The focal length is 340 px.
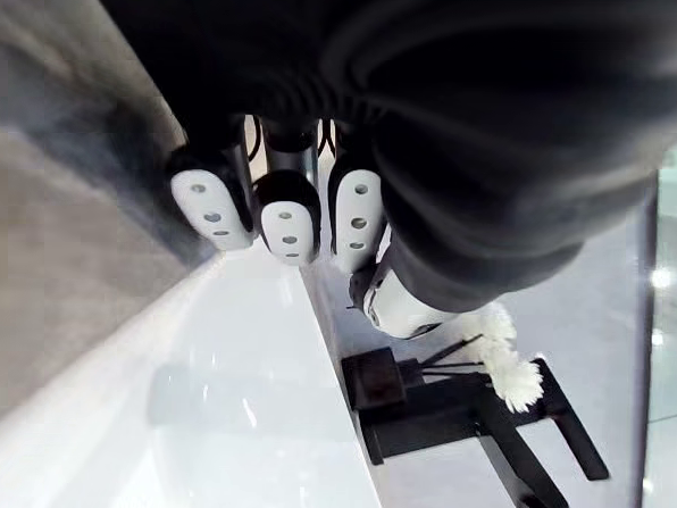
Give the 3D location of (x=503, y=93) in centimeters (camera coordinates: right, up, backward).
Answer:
(2.2, 2.1, -4.6)

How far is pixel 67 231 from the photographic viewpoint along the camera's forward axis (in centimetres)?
6.7

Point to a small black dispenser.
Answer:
(383, 388)

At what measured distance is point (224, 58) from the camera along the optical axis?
63 millimetres

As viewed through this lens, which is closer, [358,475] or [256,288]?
[256,288]

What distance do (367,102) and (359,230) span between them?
0.04 metres

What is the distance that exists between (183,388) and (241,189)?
11.1 cm

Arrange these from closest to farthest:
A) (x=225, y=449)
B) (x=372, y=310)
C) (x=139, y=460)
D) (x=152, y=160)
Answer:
(x=152, y=160) → (x=372, y=310) → (x=139, y=460) → (x=225, y=449)

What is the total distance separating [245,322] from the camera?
16.8 centimetres

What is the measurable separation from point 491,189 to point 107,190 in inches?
3.07

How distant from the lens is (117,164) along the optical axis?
0.08 meters

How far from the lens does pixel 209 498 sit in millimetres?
178

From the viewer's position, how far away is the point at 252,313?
16.9cm

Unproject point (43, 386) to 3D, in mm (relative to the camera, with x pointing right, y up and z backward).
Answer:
(-54, -25, -62)

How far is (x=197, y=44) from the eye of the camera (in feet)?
0.20

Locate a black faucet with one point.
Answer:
(517, 443)

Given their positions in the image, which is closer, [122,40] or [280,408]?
[122,40]

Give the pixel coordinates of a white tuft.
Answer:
(506,366)

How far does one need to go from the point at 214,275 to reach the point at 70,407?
0.08 m

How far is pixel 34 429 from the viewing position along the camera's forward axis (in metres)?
0.06
